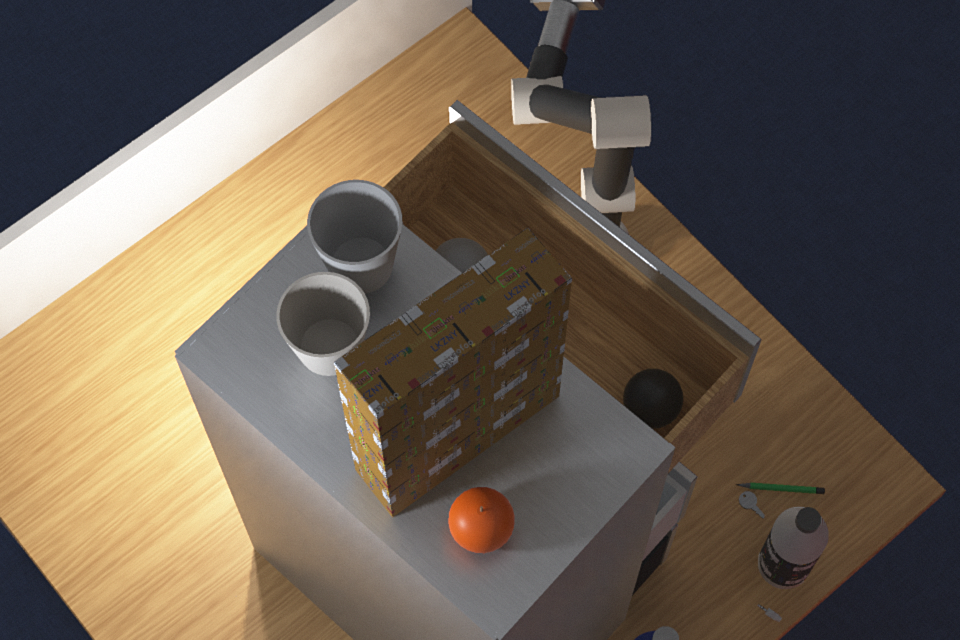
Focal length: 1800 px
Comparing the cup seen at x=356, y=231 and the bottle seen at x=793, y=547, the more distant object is the bottle.
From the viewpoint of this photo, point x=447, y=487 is 1.73 meters away.
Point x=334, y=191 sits 1.75 meters from the camera.
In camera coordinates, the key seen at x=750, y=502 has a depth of 2.42 meters.
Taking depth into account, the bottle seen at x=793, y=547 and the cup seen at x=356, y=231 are 0.76 meters apart.
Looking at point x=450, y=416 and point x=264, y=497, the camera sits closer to point x=450, y=416.
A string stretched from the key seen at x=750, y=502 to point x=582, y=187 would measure 0.48 meters.
